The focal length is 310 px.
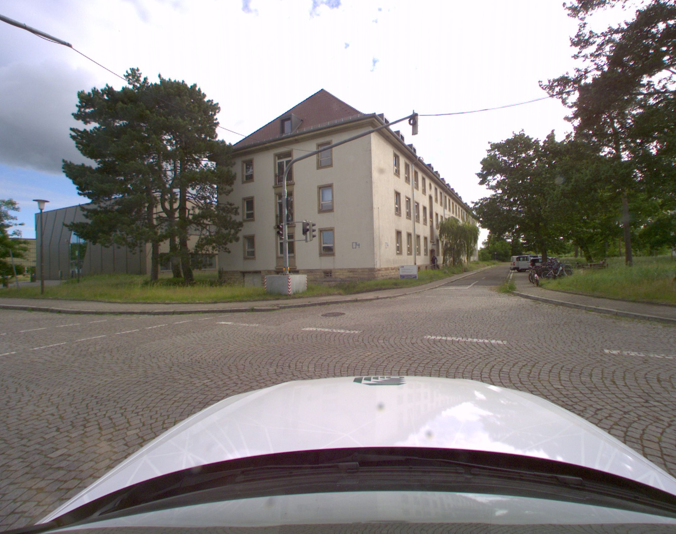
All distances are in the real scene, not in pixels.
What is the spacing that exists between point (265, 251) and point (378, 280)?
472 inches

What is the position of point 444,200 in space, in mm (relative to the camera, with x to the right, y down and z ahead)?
(15650, -9541, 43569)

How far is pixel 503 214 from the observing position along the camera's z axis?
25846 millimetres

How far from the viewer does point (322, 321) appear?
8.48 meters

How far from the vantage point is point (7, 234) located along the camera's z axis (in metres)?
28.0

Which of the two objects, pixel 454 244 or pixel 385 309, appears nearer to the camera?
pixel 385 309

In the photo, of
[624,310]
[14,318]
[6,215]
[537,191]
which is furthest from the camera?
[6,215]

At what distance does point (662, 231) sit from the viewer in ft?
129

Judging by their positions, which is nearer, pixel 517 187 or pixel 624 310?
pixel 624 310

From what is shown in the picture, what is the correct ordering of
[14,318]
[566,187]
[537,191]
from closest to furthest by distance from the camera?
[566,187] < [14,318] < [537,191]

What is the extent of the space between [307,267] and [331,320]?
1777 centimetres

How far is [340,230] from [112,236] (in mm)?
14865

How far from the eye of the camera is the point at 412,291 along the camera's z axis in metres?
16.3

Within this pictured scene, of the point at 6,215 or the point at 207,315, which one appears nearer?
the point at 207,315

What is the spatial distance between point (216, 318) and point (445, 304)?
24.6 feet

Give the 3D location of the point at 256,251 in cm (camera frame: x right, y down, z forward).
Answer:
(-716, -136, 2909)

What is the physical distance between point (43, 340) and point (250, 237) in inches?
865

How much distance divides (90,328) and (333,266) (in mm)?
16794

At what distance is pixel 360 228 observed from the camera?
23.5 meters

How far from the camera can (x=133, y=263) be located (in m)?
39.4

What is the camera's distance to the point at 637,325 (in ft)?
20.7

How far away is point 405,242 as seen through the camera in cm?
2866

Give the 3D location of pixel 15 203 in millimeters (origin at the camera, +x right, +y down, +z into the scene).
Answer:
(-24218, -4787, 26738)
